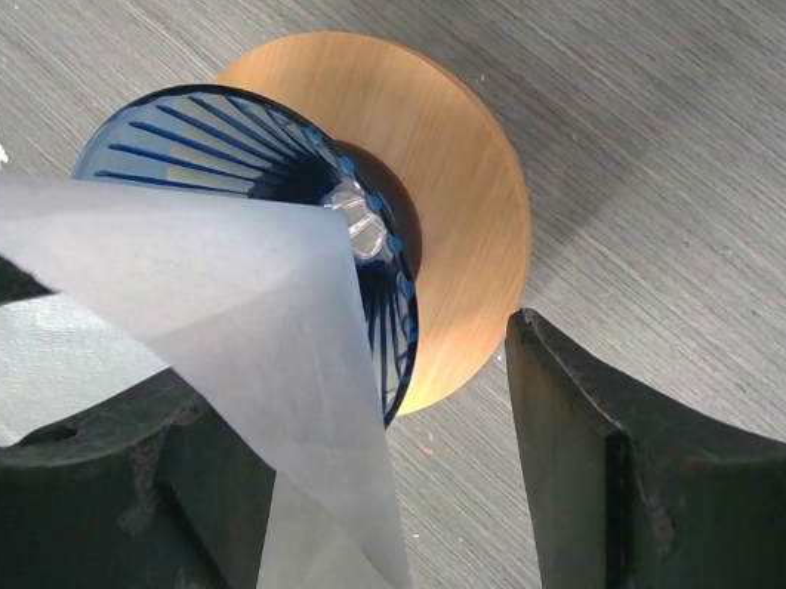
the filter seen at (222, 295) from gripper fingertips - 0.06 m
